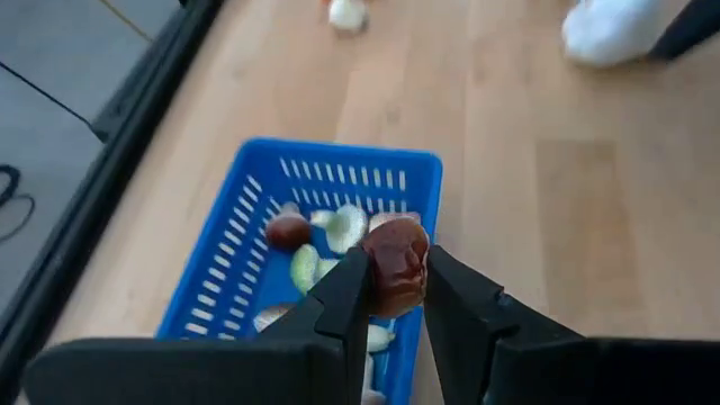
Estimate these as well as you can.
In this image, the depth of the blue basket near <327, 214> is roughly 8.2 in.
Along the optical axis, the spot at <23, 169> is offset behind the spot at <494, 222> by 52.8 in.
Comparing how far the spot at <347, 261> and the spot at <222, 100> are from the camera, the farther is the spot at <222, 100>.
The actual distance between the blue basket near <327, 214> and the spot at <347, 261> is close to 4.6 in.
The estimated distance from the spot at <222, 100> to the spot at <35, 140> is 75.4 in.
The camera is separated from the spot at <72, 286> by 9.7 in.
A string stretched from the spot at <602, 208> to the spot at <494, 222> would measure 2.5 in.
